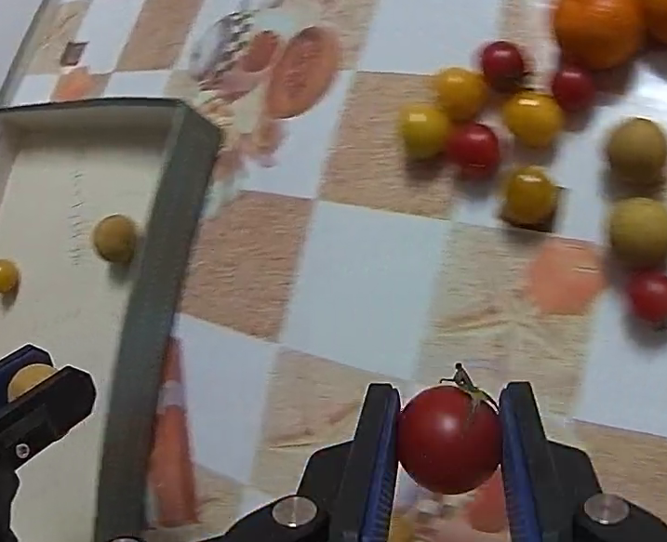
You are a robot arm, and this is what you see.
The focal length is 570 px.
- distant one of pixel (446, 227), the red cherry tomato near (448, 439): Pixel (446, 227)
- pixel (252, 231) distance from viewpoint: 26.9cm
- pixel (301, 350) depth value: 24.4cm
- straight-line distance the red cherry tomato near (448, 439) to pixel (252, 231): 18.5cm
